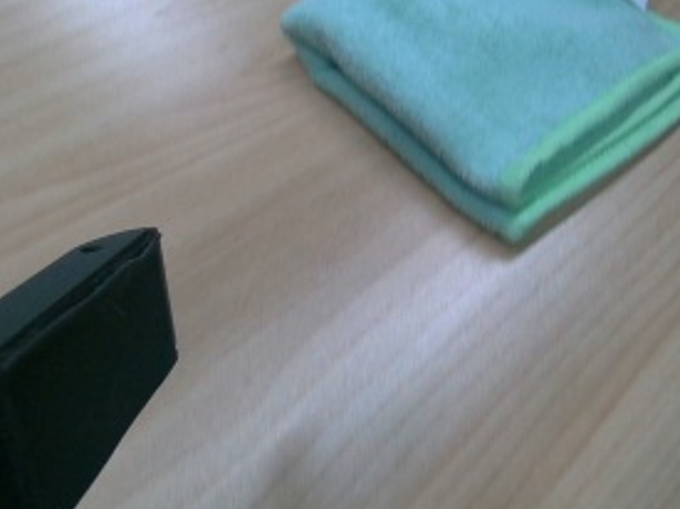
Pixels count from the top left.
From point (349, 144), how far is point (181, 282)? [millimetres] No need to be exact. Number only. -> 76
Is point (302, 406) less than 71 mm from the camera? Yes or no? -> no
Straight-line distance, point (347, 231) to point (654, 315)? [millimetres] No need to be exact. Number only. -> 100
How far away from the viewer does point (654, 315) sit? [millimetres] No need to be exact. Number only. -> 155
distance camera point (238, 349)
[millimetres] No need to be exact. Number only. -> 162
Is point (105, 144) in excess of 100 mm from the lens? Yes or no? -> yes
